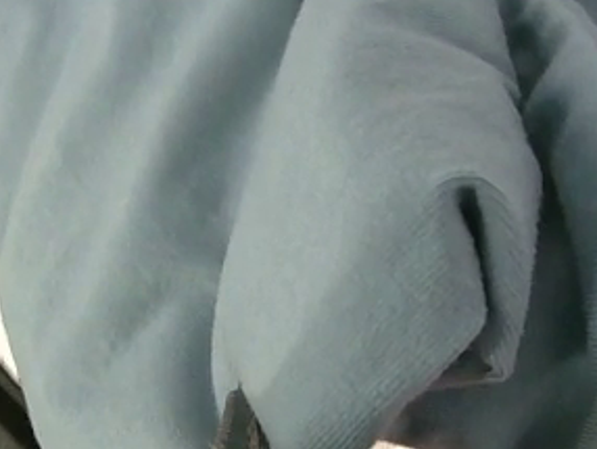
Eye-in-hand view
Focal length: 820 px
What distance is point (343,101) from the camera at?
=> Measured from the camera, point (343,101) is 5.1 inches away.
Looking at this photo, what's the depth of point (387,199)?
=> As far as I can tell, point (387,199) is 4.5 inches from the camera.
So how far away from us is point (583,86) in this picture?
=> From where the picture was taken, point (583,86) is about 6.5 inches away.
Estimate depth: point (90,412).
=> Point (90,412) appears at a camera distance of 7.2 inches.
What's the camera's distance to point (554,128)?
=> The distance between the lens and point (554,128) is 6.5 inches.
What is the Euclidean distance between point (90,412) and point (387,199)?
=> Going straight from point (90,412) to point (387,199) covers 4.0 inches.
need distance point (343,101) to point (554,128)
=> The vector from point (343,101) to point (554,128) has a length of 2.2 inches.
